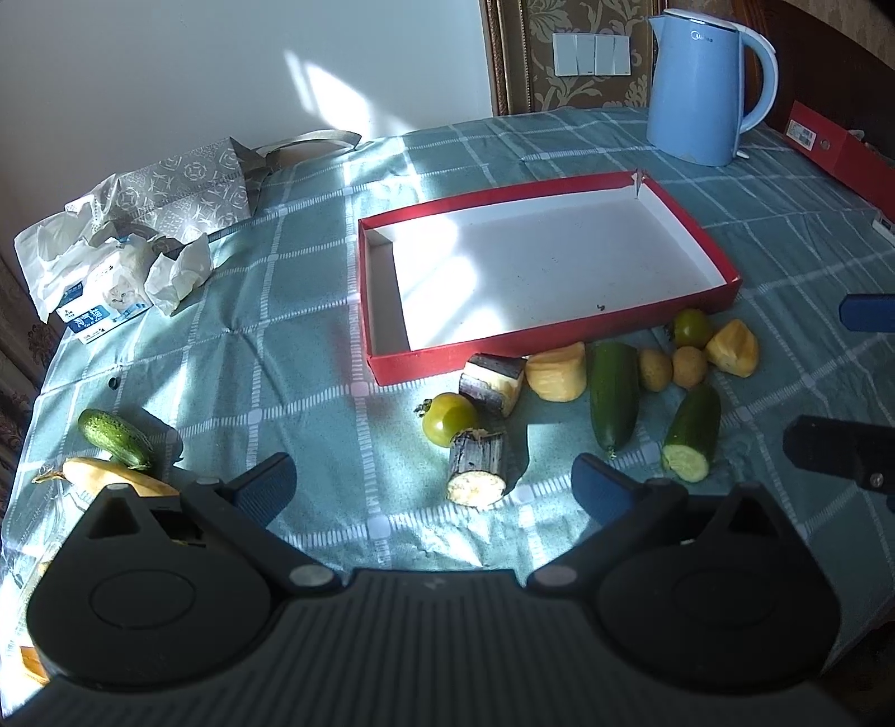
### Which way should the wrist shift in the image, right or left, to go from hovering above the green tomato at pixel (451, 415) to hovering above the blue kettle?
right

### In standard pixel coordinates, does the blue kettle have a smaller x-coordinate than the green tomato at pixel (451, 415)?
no

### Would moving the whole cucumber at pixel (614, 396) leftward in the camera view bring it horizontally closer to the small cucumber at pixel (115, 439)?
yes

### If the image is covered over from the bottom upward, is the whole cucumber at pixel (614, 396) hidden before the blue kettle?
yes

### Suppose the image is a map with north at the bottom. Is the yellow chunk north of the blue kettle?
yes

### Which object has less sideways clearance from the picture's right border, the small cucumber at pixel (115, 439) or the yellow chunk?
the yellow chunk

